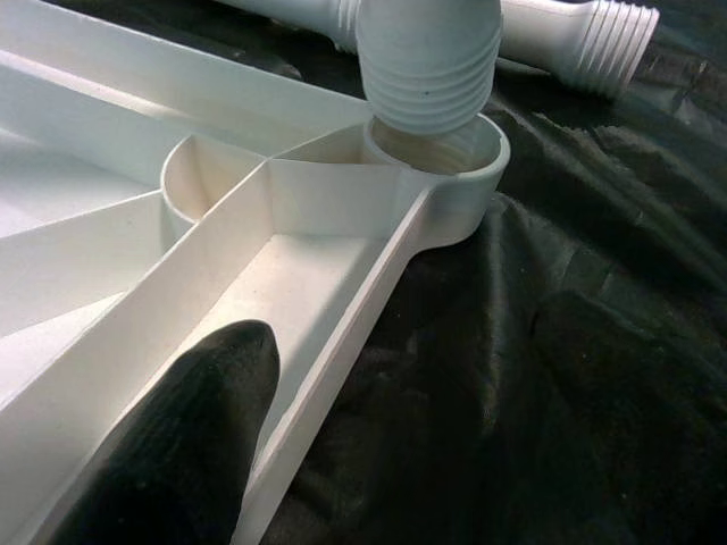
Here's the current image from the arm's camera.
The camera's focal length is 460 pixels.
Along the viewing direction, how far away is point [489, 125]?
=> 0.165 m
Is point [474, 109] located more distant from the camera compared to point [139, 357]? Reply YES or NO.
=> YES
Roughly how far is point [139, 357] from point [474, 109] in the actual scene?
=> 0.119 m
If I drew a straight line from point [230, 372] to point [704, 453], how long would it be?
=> 0.068 m
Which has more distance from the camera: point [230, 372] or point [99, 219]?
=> Point [99, 219]
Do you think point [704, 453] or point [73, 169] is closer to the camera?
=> Point [704, 453]
